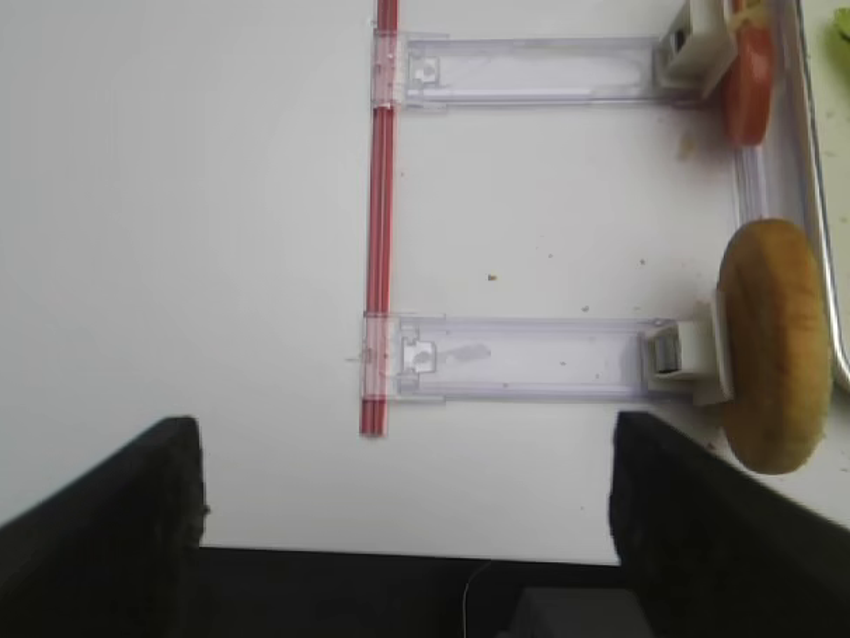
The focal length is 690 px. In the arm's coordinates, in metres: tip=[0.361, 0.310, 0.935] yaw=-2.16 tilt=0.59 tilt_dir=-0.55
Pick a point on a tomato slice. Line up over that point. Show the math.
Tomato slice: at (752, 73)
Spot straight below the gripper: (415, 460)
Gap right in the picture ≈ 0.130 m
Gap up in the picture ≈ 0.142 m
Picture right, in the arm's axes = (cos(yaw), sin(yaw)) = (cos(-2.16), sin(-2.16)) = (-0.556, -0.831)
Picture up, in the arm's axes = (-sin(yaw), cos(yaw)) = (0.831, -0.556)
Move = gap right × picture right + gap up × picture up = 0.130 × (-0.556, -0.831) + 0.142 × (0.831, -0.556) = (0.046, -0.187) m
Goal = tip + move = (0.361, 0.310) + (0.046, -0.187) = (0.407, 0.123) m
Length of the move = √(0.046² + (-0.187)²) = 0.193 m
Lined up before moving (within 0.02 m)? 0.193 ≥ 0.02, so no
